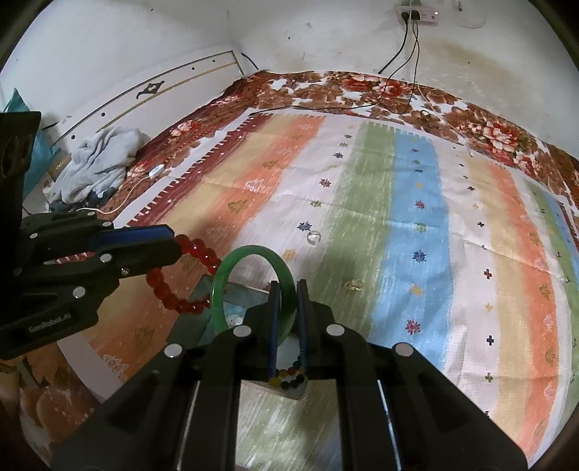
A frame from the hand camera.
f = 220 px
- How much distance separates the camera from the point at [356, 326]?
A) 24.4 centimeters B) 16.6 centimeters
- A
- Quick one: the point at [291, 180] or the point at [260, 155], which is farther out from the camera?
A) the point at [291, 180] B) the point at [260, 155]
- B
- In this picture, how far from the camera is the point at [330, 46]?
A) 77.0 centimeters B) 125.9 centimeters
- A
